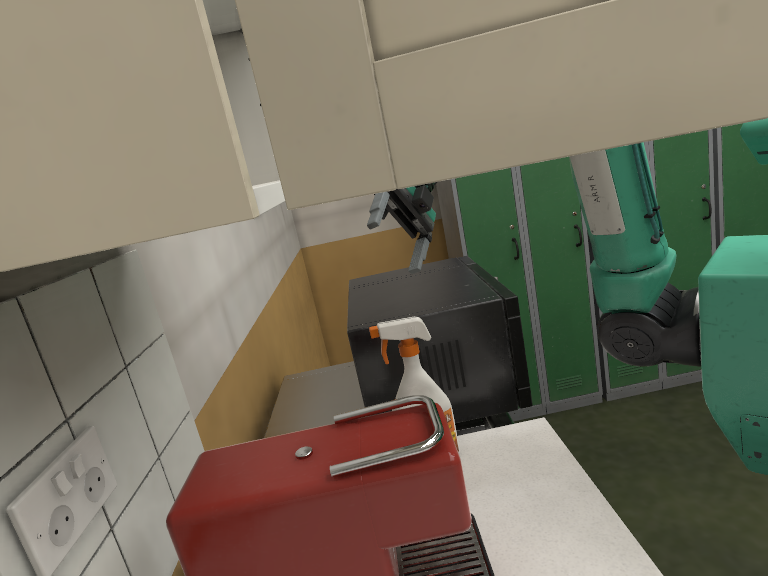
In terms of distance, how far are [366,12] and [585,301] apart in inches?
93.43

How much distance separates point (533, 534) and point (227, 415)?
2.232 feet

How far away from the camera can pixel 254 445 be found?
23.87 inches

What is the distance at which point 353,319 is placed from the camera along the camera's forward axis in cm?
106.4

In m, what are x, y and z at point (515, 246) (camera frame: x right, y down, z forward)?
(0.621, -0.196, 2.322)

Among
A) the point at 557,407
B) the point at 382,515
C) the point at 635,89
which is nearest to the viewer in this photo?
the point at 635,89

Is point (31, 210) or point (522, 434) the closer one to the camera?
point (31, 210)

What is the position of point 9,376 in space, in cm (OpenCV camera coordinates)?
(-37.2, 8.8, 48.9)

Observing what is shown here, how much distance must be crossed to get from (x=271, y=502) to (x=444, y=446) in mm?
188

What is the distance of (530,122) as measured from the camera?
0.859 ft

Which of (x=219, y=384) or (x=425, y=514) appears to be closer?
(x=425, y=514)

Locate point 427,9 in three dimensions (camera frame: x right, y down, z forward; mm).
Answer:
(23, -149, 263)

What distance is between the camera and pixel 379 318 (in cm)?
103.5

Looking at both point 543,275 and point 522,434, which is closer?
point 522,434

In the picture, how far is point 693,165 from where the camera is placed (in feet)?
7.47

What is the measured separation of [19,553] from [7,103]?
0.41 meters

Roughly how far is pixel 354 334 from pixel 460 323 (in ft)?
0.71

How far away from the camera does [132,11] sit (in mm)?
270

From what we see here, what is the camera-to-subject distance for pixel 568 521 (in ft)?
2.24

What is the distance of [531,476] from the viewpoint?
78.5cm

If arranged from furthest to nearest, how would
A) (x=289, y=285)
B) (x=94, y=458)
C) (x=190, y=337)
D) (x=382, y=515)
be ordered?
(x=289, y=285), (x=190, y=337), (x=94, y=458), (x=382, y=515)

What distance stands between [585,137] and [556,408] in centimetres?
253.2

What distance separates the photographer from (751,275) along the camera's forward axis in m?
0.59
